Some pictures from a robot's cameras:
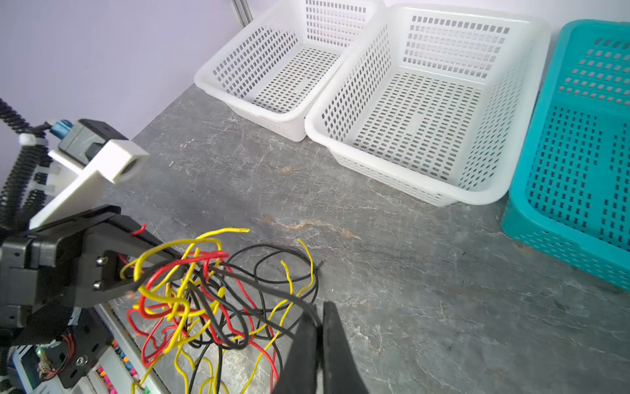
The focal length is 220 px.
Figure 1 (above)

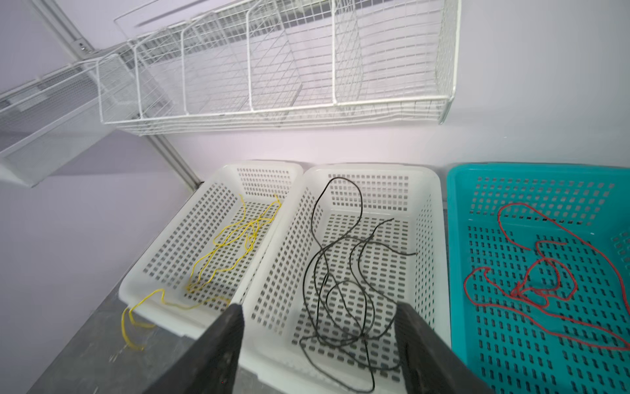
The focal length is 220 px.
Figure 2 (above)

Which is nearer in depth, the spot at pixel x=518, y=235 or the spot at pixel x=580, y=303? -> The spot at pixel x=580, y=303.
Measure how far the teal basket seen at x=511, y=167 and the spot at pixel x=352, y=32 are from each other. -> 12.7in.
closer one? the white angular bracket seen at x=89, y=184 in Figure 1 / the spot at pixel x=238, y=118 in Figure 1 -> The white angular bracket seen at x=89, y=184 in Figure 1.
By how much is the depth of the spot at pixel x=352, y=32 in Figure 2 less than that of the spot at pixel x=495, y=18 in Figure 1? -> 2.0in.
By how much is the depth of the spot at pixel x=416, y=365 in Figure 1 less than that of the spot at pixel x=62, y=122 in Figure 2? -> 4.9in.
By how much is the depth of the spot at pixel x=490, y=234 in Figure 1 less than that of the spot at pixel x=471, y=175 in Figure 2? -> 2.6in.
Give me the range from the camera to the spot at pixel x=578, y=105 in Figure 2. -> 12.0in.
